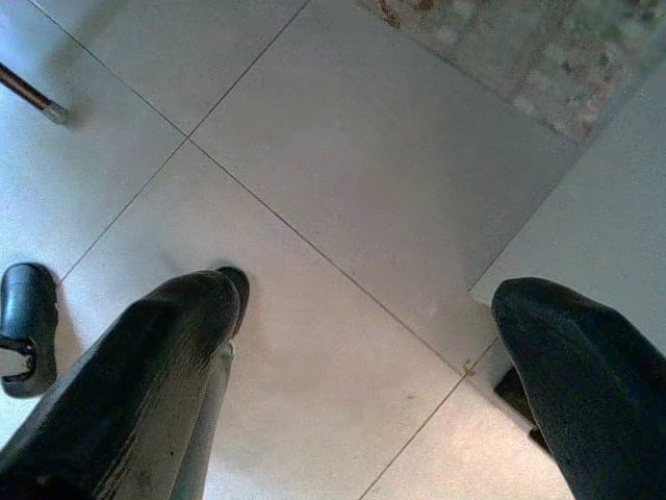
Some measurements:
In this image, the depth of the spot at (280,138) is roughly 652 mm.
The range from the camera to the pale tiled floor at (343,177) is 659 mm.
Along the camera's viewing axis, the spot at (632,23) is 679 mm out.
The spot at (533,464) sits 701 mm from the camera.
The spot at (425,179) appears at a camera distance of 669 mm.
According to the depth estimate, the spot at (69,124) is 629 mm from the camera.
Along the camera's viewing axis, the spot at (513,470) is 700 mm out.
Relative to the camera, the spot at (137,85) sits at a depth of 634 mm.
